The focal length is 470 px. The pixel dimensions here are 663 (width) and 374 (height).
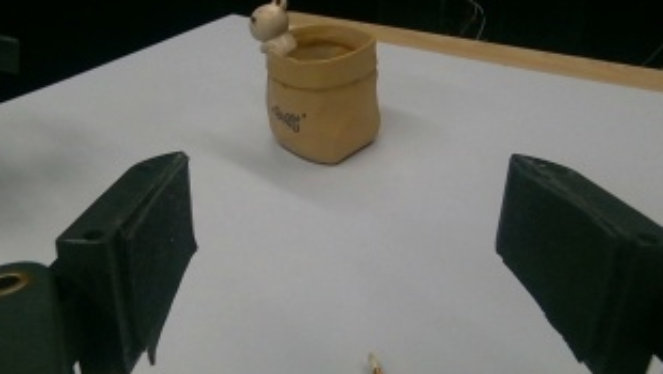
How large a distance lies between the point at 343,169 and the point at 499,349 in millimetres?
155

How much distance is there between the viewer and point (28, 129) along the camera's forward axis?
1.340 feet

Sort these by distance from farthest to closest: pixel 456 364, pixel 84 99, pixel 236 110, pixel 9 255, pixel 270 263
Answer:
1. pixel 84 99
2. pixel 236 110
3. pixel 9 255
4. pixel 270 263
5. pixel 456 364

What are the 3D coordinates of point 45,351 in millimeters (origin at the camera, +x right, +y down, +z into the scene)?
(-34, 20, 55)

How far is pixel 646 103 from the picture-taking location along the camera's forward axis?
1.161 ft

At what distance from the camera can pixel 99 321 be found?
0.07 meters

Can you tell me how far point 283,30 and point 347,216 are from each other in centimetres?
12.9

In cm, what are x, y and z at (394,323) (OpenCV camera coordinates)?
(2.8, 6.2, 21.5)

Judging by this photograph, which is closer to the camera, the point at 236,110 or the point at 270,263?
the point at 270,263

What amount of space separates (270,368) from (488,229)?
5.42 inches

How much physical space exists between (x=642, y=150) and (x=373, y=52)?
18.4 centimetres

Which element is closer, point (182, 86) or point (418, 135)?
point (418, 135)

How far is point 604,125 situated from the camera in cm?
33.6

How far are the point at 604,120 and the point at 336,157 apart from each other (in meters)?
0.20

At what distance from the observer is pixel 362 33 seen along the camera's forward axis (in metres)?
0.31

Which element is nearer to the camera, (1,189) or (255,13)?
(255,13)

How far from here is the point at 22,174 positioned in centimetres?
34.9

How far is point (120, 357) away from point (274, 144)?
0.939 feet

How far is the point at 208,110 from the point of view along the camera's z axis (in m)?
0.41

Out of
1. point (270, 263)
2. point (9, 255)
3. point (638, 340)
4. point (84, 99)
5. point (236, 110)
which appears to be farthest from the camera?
point (84, 99)

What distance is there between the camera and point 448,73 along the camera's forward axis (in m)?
0.43

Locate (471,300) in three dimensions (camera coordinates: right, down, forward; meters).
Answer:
(0.065, 0.053, 0.223)

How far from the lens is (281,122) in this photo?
324mm
